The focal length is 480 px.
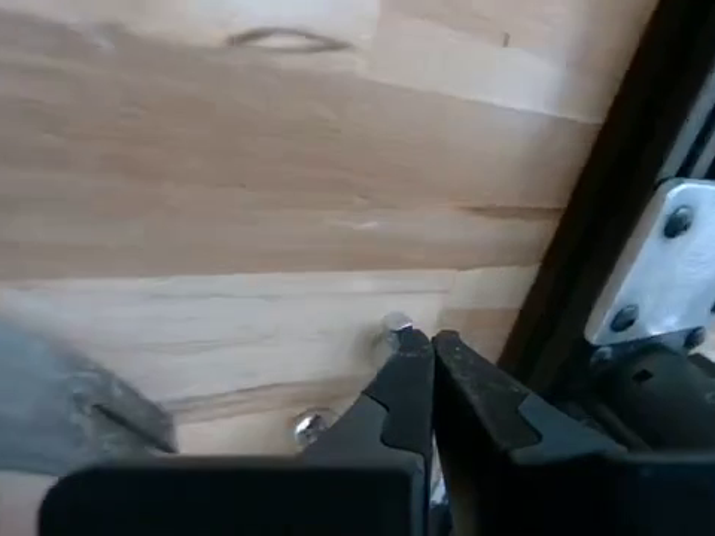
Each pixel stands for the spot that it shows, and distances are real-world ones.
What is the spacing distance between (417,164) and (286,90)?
34 mm

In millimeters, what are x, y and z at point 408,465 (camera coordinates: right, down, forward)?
(4, 15, 36)

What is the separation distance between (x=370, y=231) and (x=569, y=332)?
7.0 cm

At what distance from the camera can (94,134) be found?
0.267 feet

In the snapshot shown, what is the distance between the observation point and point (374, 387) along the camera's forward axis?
0.076 m

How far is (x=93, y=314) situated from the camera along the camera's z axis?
0.098 m

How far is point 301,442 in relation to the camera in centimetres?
14.6

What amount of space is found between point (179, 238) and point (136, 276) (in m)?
0.011

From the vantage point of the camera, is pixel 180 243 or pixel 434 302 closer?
pixel 180 243

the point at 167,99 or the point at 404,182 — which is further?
the point at 404,182

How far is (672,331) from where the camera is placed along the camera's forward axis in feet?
0.495

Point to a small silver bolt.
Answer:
(396,323)

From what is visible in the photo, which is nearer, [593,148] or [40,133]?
[40,133]

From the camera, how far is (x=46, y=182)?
0.271ft

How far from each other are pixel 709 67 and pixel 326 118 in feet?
0.282

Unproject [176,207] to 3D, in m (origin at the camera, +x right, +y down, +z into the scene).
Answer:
(-0.034, -0.011, 0.093)

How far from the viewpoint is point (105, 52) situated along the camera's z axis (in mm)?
76

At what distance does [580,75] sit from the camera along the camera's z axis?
114 millimetres
